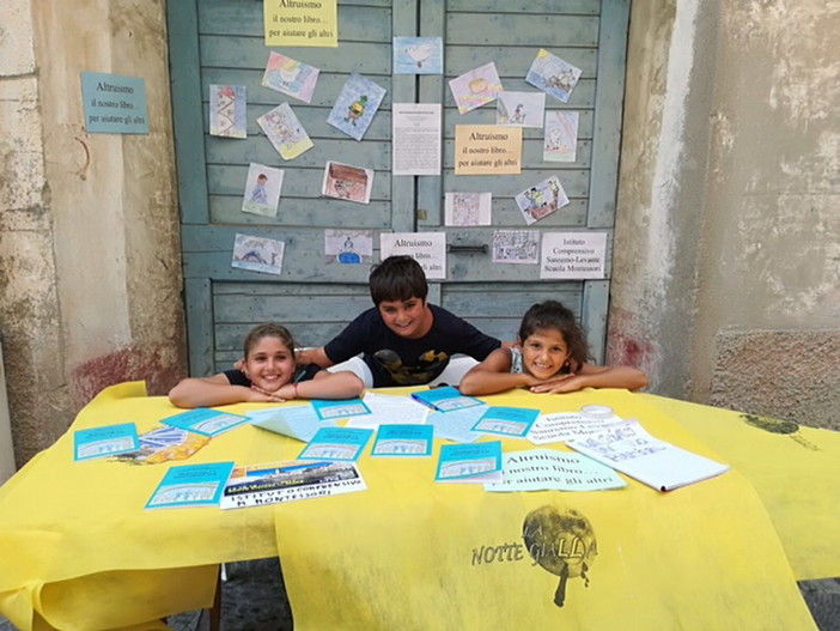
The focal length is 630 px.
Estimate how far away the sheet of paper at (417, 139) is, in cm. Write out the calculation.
Edge pixels: (417, 103), (417, 176)
True size ≈ 37.4 cm
Size in the image = 176 − 103 = 73 px
Distance = focal length × true size ÷ size in the image = 630 × 37.4 ÷ 73 = 322.8 cm
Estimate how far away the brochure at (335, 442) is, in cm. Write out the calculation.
Edge pixels: (299, 459), (372, 430)
True size ≈ 19.7 cm
Size in the image = √((372 − 299)² + (459 − 430)²) = 79 px
Distance = focal length × true size ÷ size in the image = 630 × 19.7 ÷ 79 = 157.1 cm
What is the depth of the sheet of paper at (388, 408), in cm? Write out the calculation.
Edge pixels: (355, 416), (425, 423)
True size ≈ 20.4 cm
Size in the image = √((425 − 355)² + (423 − 416)²) = 70 px
Distance = focal length × true size ÷ size in the image = 630 × 20.4 ÷ 70 = 183.6 cm
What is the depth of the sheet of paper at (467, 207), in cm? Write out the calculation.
Edge pixels: (444, 209), (491, 209)
True size ≈ 25.1 cm
Size in the image = 491 − 444 = 47 px
Distance = focal length × true size ÷ size in the image = 630 × 25.1 ÷ 47 = 336.4 cm
